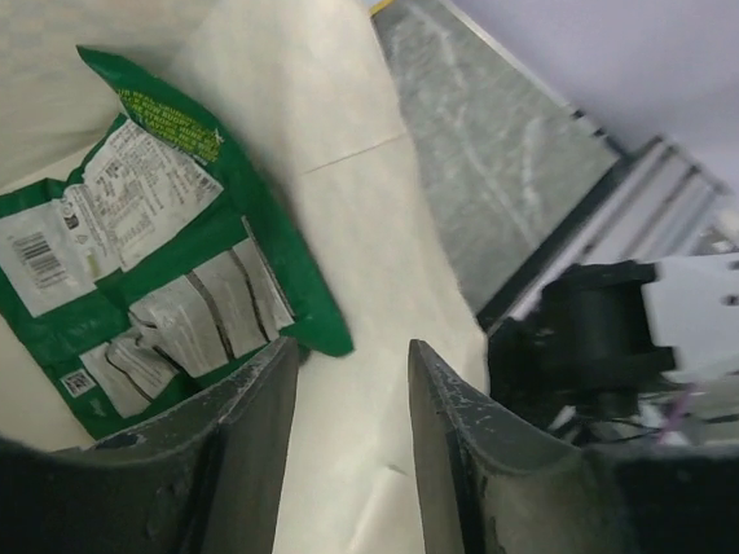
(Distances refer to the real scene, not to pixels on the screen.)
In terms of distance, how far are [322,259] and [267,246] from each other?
0.032 meters

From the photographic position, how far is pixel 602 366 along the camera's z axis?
0.876 feet

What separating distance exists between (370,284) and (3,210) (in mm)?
244

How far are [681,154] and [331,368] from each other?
18.08 inches

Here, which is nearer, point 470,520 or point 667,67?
point 470,520

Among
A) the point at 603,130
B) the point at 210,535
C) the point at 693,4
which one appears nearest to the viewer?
the point at 210,535

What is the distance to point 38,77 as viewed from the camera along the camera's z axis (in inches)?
9.61

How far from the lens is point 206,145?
0.847 feet

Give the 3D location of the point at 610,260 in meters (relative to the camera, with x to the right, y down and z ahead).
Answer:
(0.217, -0.015, 0.455)

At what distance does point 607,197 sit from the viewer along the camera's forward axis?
0.485 metres

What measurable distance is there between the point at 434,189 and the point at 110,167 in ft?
0.838

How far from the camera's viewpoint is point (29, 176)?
0.321 metres

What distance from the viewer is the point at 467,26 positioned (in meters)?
0.525

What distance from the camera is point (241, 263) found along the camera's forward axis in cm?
29.0

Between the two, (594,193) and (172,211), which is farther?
(594,193)

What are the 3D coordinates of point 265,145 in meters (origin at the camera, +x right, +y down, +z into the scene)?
(-0.048, -0.061, 0.237)

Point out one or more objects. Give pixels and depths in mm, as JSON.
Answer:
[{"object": "green packet", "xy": [153, 269], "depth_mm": 302}, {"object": "cream bag wall", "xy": [350, 161], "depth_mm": 198}]

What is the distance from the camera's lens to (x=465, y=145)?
0.472 meters
